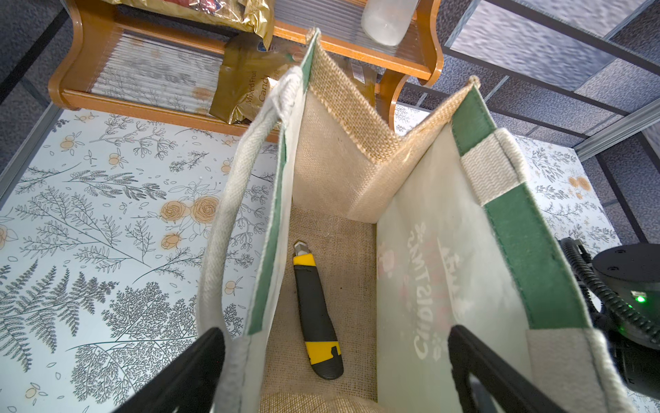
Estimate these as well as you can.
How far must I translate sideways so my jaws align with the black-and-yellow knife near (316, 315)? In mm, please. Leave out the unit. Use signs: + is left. +21
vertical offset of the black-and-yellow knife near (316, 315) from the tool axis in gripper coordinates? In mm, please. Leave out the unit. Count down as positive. +151
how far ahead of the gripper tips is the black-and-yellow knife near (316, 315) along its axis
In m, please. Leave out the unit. 0.132
